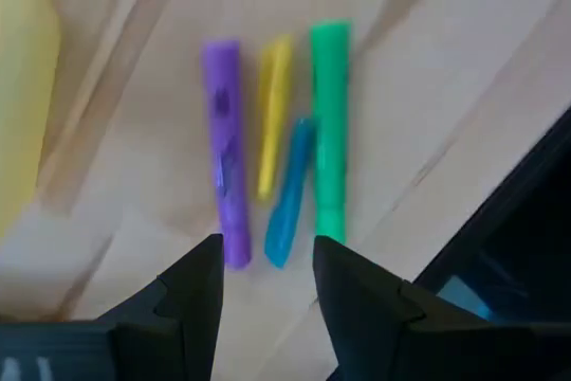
Approach-axis distance from fingertips to the yellow marker at column 277, row 54, please.
A) 14.1 cm
B) 8.3 cm
C) 24.0 cm
D) 40.8 cm
B
What distance is the green marker at column 331, row 32 from the robot's fingertips?
A) 10.9 cm
B) 31.4 cm
C) 18.6 cm
A
How far away from the fingertips is the purple marker at column 221, row 51?
A) 19.9 cm
B) 9.9 cm
B
What left-right and up-down translation of the end effector aligns it with the yellow marker at column 277, row 54, leaving depth alone?
A) right: 0.6 cm, then down: 6.2 cm
B) right: 0.6 cm, then up: 6.2 cm
B
